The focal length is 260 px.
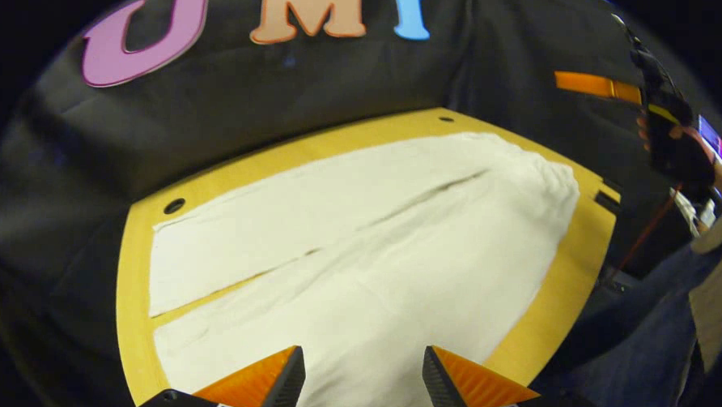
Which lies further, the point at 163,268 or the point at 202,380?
the point at 163,268

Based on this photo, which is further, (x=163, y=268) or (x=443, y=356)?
(x=163, y=268)

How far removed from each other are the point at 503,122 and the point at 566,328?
0.875 metres

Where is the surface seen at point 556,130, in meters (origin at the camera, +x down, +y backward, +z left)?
(-0.360, -0.766, -0.748)

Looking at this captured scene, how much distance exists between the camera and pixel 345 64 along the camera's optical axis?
0.652m

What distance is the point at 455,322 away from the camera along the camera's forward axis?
24.1 centimetres

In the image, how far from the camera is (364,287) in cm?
28.7

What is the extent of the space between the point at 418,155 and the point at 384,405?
0.527 metres

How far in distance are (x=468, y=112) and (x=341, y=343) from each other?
109.5cm

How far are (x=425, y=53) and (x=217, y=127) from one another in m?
0.726

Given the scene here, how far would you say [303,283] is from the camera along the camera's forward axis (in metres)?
0.294

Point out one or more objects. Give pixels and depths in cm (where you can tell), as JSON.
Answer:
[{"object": "table", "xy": [131, 302]}, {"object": "waist", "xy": [560, 190], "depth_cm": 46.2}, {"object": "trousers", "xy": [365, 254], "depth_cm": 33.2}]

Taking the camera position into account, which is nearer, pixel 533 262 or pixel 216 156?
pixel 533 262

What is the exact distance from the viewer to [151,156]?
48.6cm

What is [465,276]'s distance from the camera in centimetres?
29.5

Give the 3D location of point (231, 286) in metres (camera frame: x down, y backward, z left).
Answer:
(0.118, -0.293, 0.173)

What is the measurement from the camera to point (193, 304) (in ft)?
0.871

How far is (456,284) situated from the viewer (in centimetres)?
28.4
